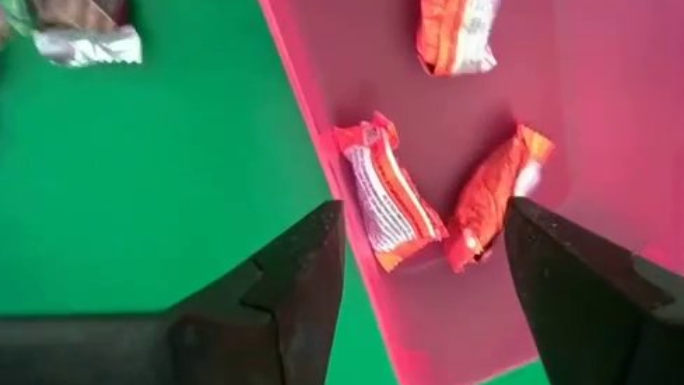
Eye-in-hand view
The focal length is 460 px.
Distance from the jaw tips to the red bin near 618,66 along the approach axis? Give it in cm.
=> 8.5 centimetres
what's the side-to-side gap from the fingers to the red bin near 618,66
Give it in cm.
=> Right: 8.4 centimetres
